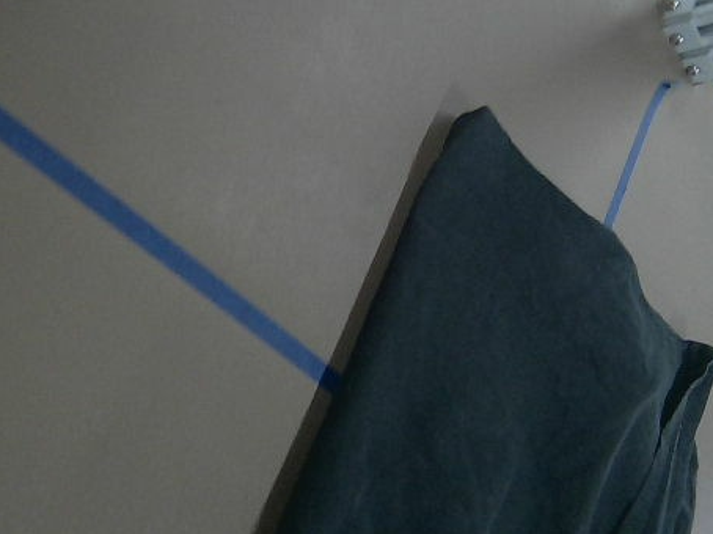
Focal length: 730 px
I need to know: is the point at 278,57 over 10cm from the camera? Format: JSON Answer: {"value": true}
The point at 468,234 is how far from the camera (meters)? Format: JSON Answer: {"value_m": 0.393}
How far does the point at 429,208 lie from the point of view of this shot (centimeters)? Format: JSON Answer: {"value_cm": 37.0}
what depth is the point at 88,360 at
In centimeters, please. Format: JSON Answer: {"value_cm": 26.2}
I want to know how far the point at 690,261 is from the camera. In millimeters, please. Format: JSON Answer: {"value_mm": 570}
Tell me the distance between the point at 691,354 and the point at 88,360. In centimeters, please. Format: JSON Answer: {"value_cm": 45.8}
